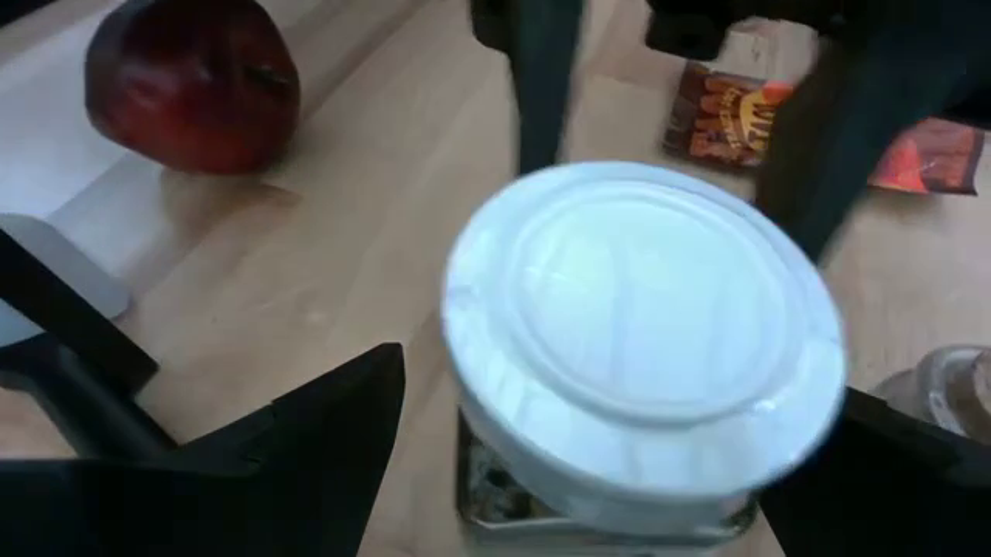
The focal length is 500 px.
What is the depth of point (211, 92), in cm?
17.7
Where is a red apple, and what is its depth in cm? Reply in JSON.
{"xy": [188, 78], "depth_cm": 17.3}
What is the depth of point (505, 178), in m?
0.223
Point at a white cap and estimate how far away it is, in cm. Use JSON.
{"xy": [643, 294], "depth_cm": 5.8}
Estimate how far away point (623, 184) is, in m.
0.070
